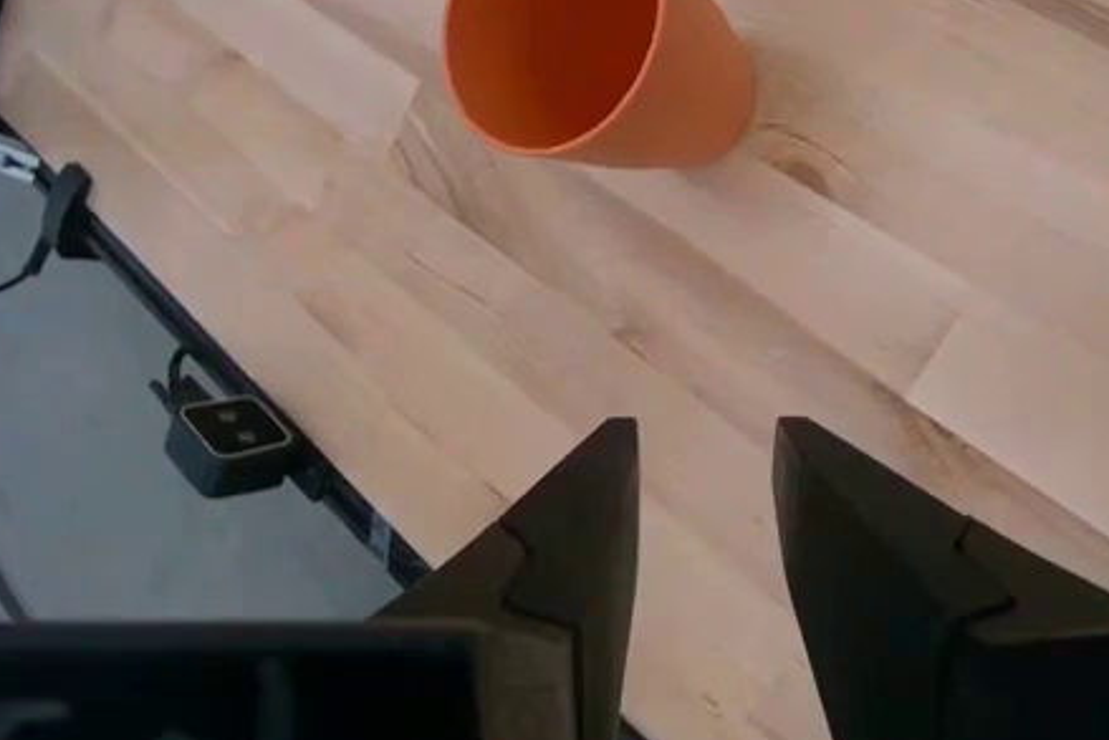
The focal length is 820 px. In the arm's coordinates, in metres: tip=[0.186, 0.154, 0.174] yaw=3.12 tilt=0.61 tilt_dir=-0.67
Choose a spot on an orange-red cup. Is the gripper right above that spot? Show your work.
Orange-red cup: at (599, 66)
Spot straight below the gripper: (943, 361)
Offset right in the image ~ -0.121 m
Offset up in the image ~ 0.110 m
Image right, in the arm's axes = (cos(yaw), sin(yaw)) = (cos(3.12), sin(3.12)) = (-1.000, 0.022)
Image up, in the arm's axes = (-sin(yaw), cos(yaw)) = (-0.022, -1.000)
Move = offset right * image right + offset up * image up = -0.121 * (-1.000, 0.022) + 0.110 * (-0.022, -1.000) = (0.119, -0.113) m
New position = tip + move = (0.186, 0.154) + (0.119, -0.113) = (0.305, 0.041) m
Distance to move = sqrt(0.119**2 + (-0.113)**2) = 0.164 m
Lined up (within 0.02 m)? 0.164 >= 0.02, so no
